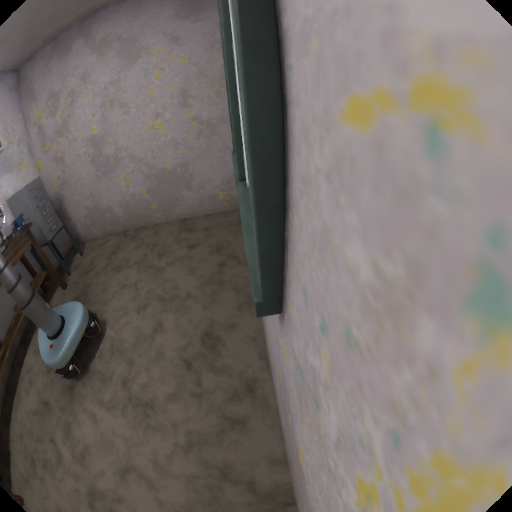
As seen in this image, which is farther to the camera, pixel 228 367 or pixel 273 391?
pixel 228 367

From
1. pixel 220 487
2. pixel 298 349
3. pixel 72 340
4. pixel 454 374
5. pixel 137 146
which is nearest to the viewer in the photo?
pixel 454 374

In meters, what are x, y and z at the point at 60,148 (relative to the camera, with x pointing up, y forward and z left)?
(1.154, 1.291, 2.099)

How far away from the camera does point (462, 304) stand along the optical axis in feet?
0.09

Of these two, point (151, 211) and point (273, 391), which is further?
point (151, 211)

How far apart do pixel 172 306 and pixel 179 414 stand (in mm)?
711

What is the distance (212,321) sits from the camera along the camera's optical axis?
1195mm

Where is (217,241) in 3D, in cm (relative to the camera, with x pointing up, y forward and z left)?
(12.7, 179.3, 33.8)

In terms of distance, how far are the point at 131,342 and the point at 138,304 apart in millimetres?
312

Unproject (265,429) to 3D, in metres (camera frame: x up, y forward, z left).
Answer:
(-0.794, 0.715, -0.043)

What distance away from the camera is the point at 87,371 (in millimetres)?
883

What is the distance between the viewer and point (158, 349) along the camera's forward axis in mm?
1051

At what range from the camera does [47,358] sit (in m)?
0.67

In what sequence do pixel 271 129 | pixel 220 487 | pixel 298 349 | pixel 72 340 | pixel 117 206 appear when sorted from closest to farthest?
1. pixel 271 129
2. pixel 298 349
3. pixel 220 487
4. pixel 72 340
5. pixel 117 206

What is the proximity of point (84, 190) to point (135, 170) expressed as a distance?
2.399ft

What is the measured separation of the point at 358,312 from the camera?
0.08m

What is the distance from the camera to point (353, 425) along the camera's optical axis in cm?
7.6

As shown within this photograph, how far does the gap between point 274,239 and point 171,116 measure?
191.8cm

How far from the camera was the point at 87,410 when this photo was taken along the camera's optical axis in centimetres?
68.7

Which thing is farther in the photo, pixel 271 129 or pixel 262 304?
pixel 262 304

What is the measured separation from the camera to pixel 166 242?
185.1cm

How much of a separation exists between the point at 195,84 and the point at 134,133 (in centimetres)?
71.9

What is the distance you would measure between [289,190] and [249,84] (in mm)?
89
